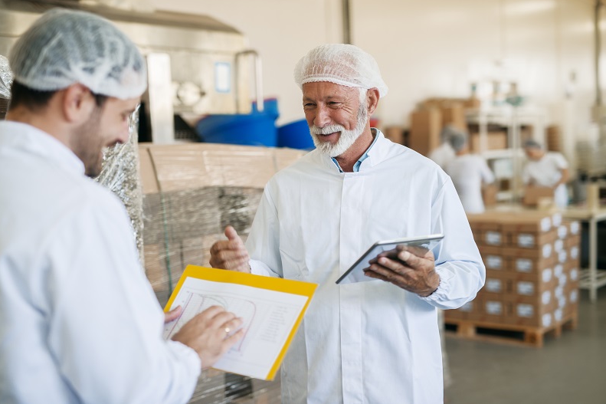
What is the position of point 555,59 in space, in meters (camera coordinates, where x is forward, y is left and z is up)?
(12.35, -4.93, 2.79)

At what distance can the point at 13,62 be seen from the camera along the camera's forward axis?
114 centimetres

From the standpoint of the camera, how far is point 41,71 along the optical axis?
1.07m

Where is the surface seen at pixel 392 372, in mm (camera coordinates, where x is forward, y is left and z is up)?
(1808, -256, -489)

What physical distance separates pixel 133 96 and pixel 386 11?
301 inches

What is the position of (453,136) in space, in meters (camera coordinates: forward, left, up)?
(6.83, -1.62, 0.71)

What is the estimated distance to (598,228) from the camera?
24.8ft

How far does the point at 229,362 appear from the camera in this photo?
1355mm

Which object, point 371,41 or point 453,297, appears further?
point 371,41

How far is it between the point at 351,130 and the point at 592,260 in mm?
5710

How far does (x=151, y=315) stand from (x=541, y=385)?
4000 mm

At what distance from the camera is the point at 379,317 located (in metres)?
1.82

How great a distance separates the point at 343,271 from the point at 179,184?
98cm

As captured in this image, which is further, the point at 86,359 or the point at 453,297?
the point at 453,297

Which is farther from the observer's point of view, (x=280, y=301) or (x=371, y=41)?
(x=371, y=41)

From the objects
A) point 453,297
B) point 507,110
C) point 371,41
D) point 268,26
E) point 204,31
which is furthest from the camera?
point 507,110

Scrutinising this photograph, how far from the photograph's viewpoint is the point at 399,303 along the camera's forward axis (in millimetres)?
1831

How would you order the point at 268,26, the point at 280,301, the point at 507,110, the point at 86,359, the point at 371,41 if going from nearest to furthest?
the point at 86,359 < the point at 280,301 < the point at 268,26 < the point at 371,41 < the point at 507,110

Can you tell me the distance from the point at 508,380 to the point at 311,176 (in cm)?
322

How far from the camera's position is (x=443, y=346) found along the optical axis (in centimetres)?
426

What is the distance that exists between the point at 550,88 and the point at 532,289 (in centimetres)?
801

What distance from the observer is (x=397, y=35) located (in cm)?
859

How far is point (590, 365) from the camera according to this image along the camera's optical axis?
4758 millimetres
